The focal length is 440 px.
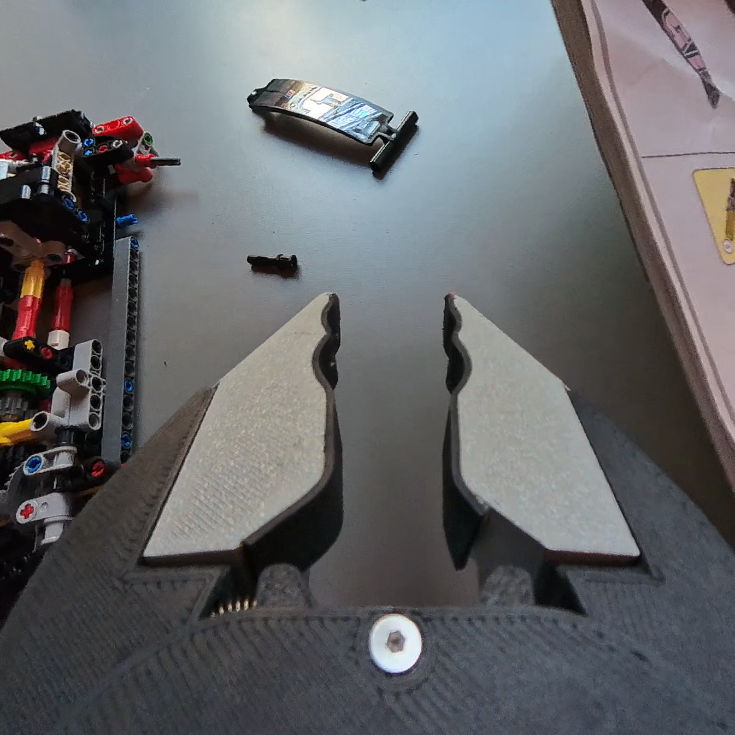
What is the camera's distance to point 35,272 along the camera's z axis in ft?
0.676

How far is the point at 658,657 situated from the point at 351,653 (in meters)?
0.034

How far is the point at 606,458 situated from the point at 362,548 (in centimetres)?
10.4

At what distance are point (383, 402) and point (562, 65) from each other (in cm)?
21.1

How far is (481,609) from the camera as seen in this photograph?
0.186 feet

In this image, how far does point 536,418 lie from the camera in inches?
3.36

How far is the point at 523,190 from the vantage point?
7.84 inches

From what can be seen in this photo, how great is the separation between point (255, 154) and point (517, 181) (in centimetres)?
14.5

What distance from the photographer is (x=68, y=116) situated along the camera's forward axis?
23.2 centimetres

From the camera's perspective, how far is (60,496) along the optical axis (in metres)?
0.160

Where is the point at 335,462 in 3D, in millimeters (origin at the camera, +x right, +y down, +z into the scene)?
(-5, 16, 79)

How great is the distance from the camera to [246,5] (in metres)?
0.303

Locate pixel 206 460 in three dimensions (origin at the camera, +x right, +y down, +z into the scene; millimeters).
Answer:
(-28, 16, 80)

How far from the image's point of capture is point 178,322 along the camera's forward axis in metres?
0.212

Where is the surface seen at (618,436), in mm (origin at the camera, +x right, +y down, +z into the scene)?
(48, 13, 81)

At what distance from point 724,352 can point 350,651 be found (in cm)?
12.1

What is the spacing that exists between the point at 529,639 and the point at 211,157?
272 mm

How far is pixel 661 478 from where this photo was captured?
73mm
